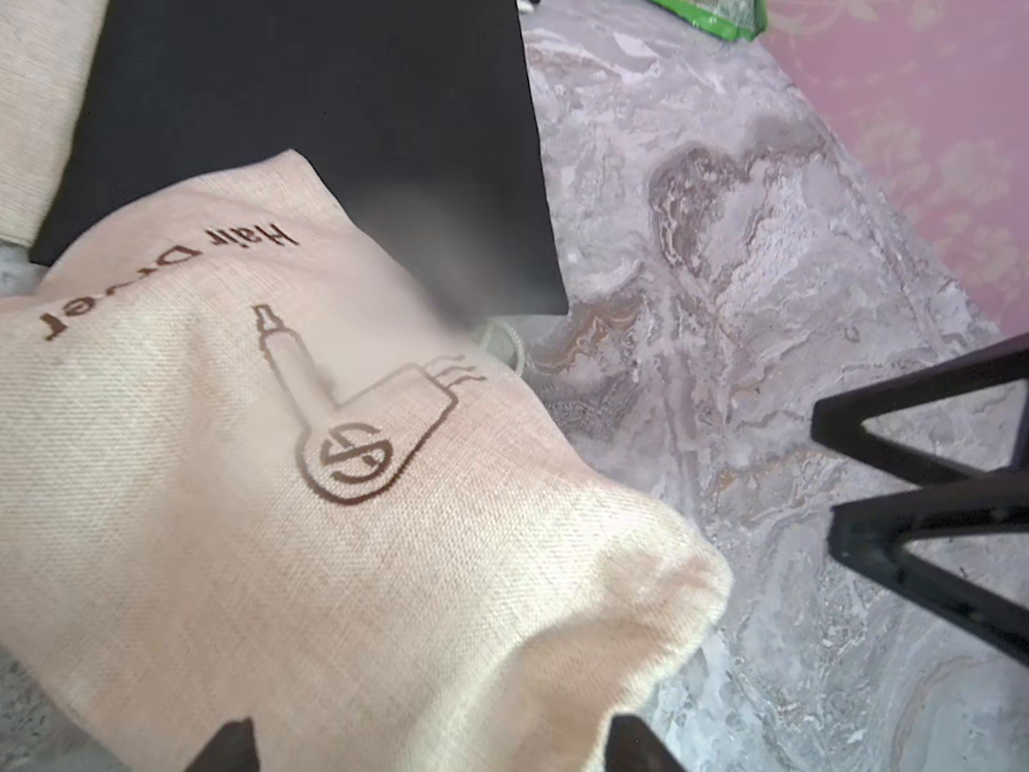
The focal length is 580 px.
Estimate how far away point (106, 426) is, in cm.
15.1
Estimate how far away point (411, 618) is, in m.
0.133
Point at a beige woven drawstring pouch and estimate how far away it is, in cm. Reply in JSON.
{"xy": [247, 502], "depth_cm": 14.3}
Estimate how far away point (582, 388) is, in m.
0.289
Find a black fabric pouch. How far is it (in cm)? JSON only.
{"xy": [316, 29], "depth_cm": 28.7}
